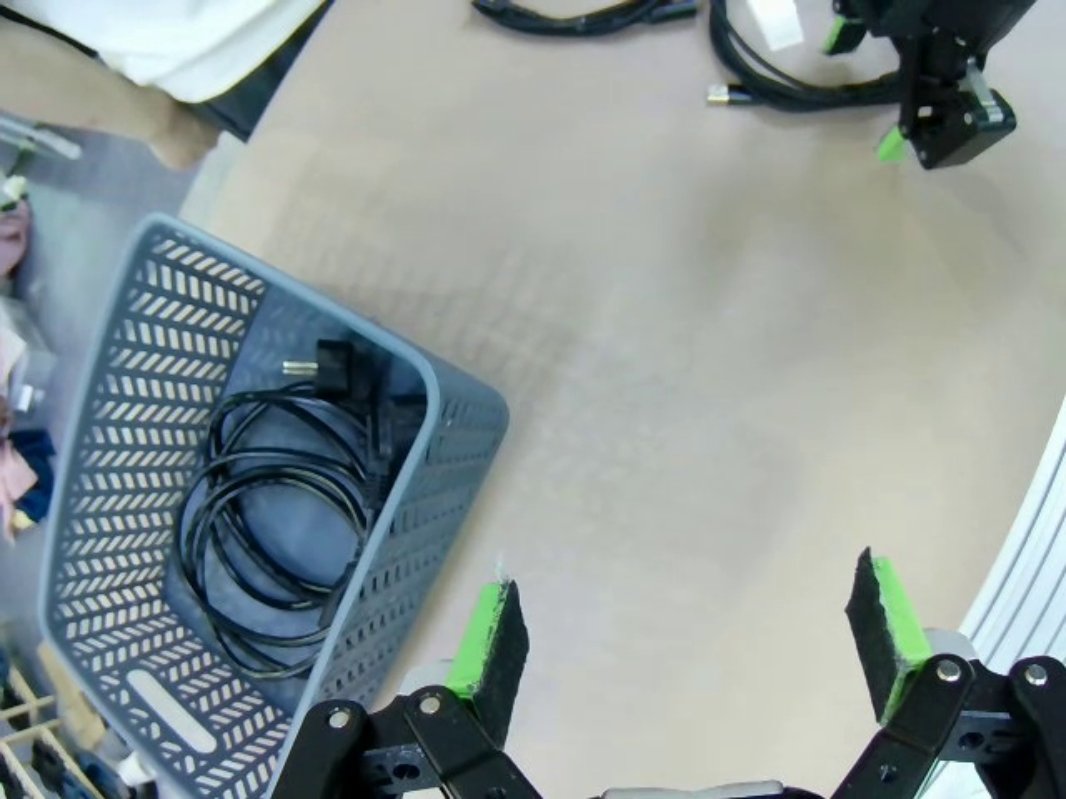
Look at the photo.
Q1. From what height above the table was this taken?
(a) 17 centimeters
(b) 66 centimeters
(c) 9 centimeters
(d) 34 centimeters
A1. d

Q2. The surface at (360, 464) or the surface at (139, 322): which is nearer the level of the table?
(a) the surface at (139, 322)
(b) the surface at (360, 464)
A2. b

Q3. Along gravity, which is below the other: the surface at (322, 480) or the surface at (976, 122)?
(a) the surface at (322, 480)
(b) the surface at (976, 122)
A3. a

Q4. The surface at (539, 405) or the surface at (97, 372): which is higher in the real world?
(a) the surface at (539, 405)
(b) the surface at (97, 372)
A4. b

